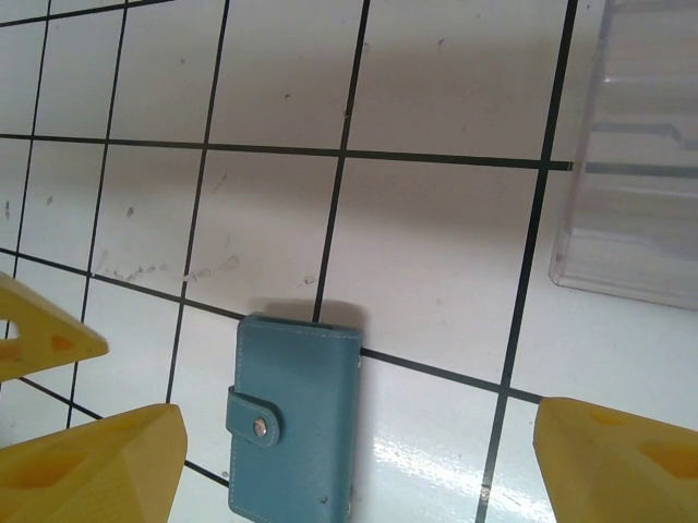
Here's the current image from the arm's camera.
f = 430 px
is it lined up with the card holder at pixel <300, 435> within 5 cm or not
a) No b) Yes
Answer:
a)
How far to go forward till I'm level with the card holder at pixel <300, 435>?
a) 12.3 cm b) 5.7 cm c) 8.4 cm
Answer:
c)
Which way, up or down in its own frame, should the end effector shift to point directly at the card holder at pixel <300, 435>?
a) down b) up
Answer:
a)
